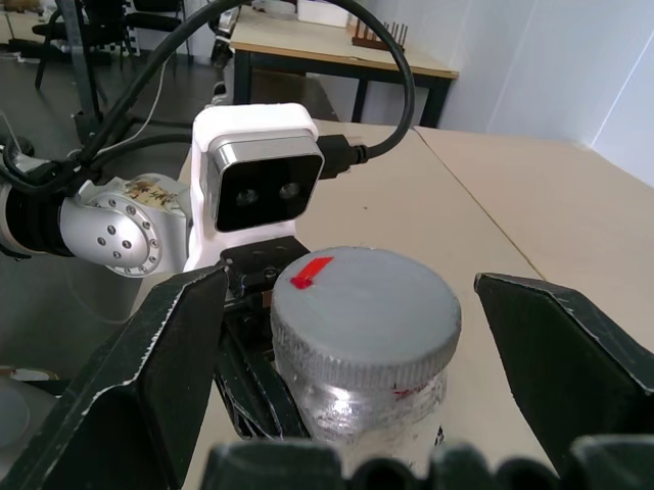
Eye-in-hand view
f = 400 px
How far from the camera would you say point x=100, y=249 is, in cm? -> Roughly 24.3 cm
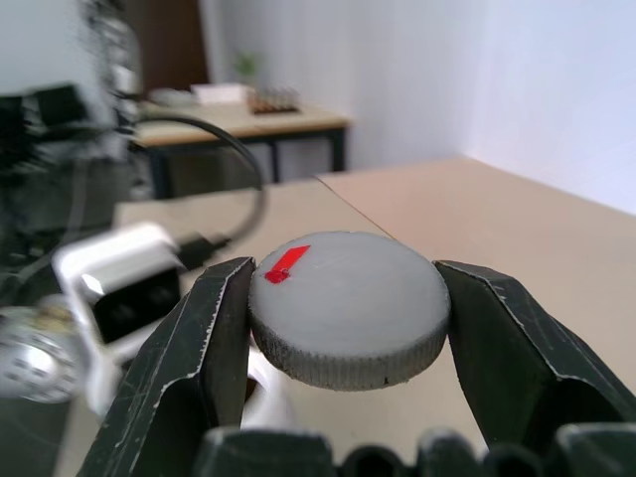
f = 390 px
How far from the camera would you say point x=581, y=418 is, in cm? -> Roughly 6.0 cm
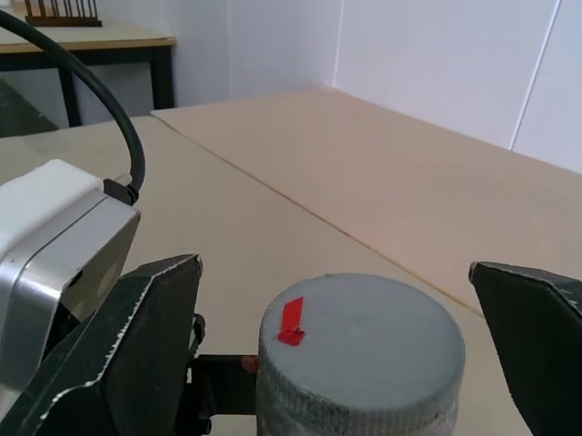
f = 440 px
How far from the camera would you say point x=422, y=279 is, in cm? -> Roughly 38.0 cm
